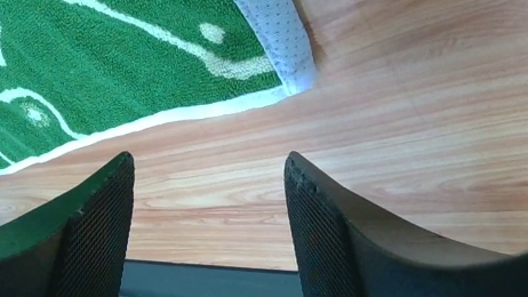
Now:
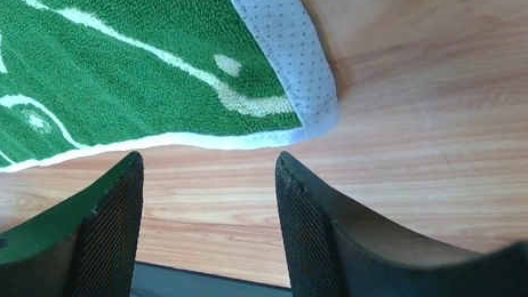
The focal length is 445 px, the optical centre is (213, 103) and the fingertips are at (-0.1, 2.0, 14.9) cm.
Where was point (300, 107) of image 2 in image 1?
[279, 65]
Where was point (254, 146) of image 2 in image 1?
[240, 110]
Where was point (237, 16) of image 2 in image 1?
out of view
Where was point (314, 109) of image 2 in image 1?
[292, 66]
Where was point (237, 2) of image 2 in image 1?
out of view
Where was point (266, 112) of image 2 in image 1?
[249, 74]
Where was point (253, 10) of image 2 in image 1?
out of view
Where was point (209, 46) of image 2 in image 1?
[194, 14]
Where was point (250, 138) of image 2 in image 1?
[236, 102]
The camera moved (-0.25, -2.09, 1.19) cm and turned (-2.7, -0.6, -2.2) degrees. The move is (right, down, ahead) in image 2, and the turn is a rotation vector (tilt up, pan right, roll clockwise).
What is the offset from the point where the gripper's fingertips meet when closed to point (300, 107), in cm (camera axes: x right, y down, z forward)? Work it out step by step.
Same point in image 1: (279, 65)
Lens distortion: small
Corrected for the turn = (279, 65) rotated by (2.7, 0.6, 2.2) degrees = (286, 46)
Shift in y = 46 - 107 = -61 px
Pixels from centre = 46 - 103 = -57 px
Depth = (focal length * move down - pixels from centre * move ahead) / shift = (445 * (-2.09) - (-57) * 1.19) / (-61) = (-930.05 - (-67.83)) / (-61) = -862.22 / (-61) = 14.1 cm
Right of the camera = (x - centre x) * depth / focal length = (300 - 213) * 14.1 / 445 = 2.8 cm
Down from the camera = (y - centre y) * depth / focal length = (107 - 103) * 14.1 / 445 = 0.1 cm
From the fingertips = (right, down, depth) - fingertips = (2.8, 0.1, 14.1) - (-0.1, 2.0, 14.9) = (2.9, -1.9, -0.8) cm
Is that point where the fingertips would close? no
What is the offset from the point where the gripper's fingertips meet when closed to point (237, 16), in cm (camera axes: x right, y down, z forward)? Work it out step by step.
Same point in image 1: out of view, so can't triangulate
Depth ≈ 13.3 cm
Right of the camera = (x - centre x) * depth / focal length = (237 - 213) * 13.3 / 445 = 0.7 cm
Down from the camera = (y - centre y) * depth / focal length = (16 - 103) * 13.3 / 445 = -2.6 cm
From the fingertips = (right, down, depth) - fingertips = (0.7, -2.6, 13.3) - (-0.1, 2.0, 14.9) = (0.8, -4.6, -1.6) cm
Is that point where the fingertips would close? no
